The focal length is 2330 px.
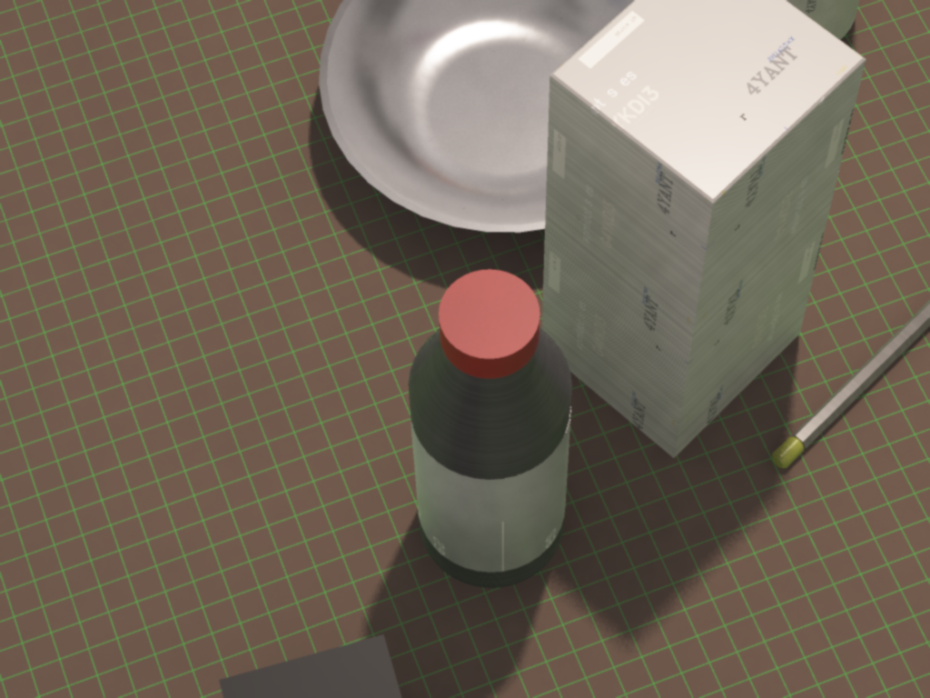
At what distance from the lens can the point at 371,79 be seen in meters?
0.899

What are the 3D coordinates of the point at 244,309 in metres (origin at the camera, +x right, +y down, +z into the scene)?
(-0.082, -0.015, 0.867)

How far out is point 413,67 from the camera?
2.985 feet

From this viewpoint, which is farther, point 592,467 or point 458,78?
point 458,78

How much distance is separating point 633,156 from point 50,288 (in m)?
0.274

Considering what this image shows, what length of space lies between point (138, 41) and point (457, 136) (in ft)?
0.446

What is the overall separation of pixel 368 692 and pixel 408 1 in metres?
0.299

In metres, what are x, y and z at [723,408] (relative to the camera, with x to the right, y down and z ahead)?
(0.094, 0.022, 0.844)

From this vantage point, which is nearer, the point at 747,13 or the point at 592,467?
the point at 747,13

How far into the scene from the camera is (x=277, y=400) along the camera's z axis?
0.850 metres

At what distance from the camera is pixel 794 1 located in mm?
878

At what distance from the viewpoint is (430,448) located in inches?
28.83

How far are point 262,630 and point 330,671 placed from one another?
7.0 centimetres

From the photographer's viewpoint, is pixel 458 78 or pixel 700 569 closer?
pixel 700 569

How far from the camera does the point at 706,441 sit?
2.754 feet

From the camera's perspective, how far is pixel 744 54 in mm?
702

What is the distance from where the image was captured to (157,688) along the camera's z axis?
79.9cm

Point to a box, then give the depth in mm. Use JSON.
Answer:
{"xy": [689, 200], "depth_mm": 688}
